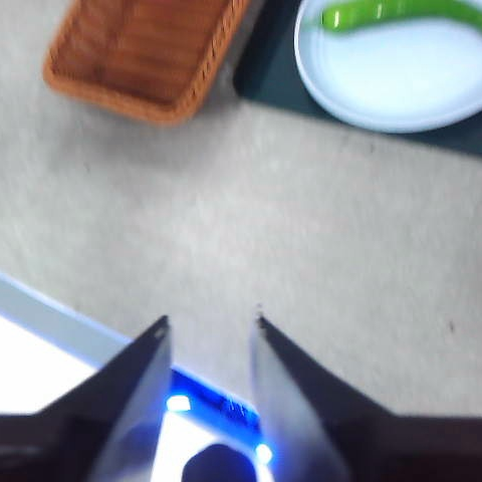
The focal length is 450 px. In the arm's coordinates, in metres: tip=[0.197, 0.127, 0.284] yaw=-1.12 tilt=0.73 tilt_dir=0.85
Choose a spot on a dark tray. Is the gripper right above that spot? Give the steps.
Dark tray: at (267, 77)
Going straight down, the gripper lands at: (312, 359)
Error right in the picture ≈ -0.029 m
Error up in the picture ≈ 0.268 m
Picture right, in the arm's axes = (cos(yaw), sin(yaw)) = (cos(-1.12), sin(-1.12)) = (0.436, -0.900)
Picture up, in the arm's axes = (-sin(yaw), cos(yaw)) = (0.900, 0.436)
Move = error right * picture right + error up * picture up = -0.029 * (0.436, -0.900) + 0.268 * (0.900, 0.436) = (0.229, 0.143) m
New position = tip + move = (0.197, 0.127) + (0.229, 0.143) = (0.426, 0.270) m
Length of the move = sqrt(0.229^2 + 0.143^2) = 0.270 m
Lined up (within 0.02 m)? 0.270 >= 0.02, so no
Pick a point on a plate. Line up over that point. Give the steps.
Plate: at (421, 74)
Going straight down, the gripper lands at: (312, 359)
Error right in the picture ≈ 0.106 m
Error up in the picture ≈ 0.239 m
Picture right, in the arm's axes = (cos(yaw), sin(yaw)) = (cos(-1.12), sin(-1.12)) = (0.436, -0.900)
Picture up, in the arm's axes = (-sin(yaw), cos(yaw)) = (0.900, 0.436)
Move = error right * picture right + error up * picture up = 0.106 * (0.436, -0.900) + 0.239 * (0.900, 0.436) = (0.261, 0.009) m
New position = tip + move = (0.197, 0.127) + (0.261, 0.009) = (0.458, 0.136) m
Length of the move = sqrt(0.261^2 + 0.009^2) = 0.261 m
Lined up already (within 0.02 m)? 0.261 >= 0.02, so no
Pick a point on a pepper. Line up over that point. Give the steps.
Pepper: at (349, 15)
Going straight down, the gripper lands at: (312, 359)
Error right in the picture ≈ 0.052 m
Error up in the picture ≈ 0.299 m
Picture right, in the arm's axes = (cos(yaw), sin(yaw)) = (cos(-1.12), sin(-1.12)) = (0.436, -0.900)
Picture up, in the arm's axes = (-sin(yaw), cos(yaw)) = (0.900, 0.436)
Move = error right * picture right + error up * picture up = 0.052 * (0.436, -0.900) + 0.299 * (0.900, 0.436) = (0.292, 0.084) m
New position = tip + move = (0.197, 0.127) + (0.292, 0.084) = (0.489, 0.211) m
Length of the move = sqrt(0.292^2 + 0.084^2) = 0.304 m
Lined up already (within 0.02 m)? 0.304 >= 0.02, so no
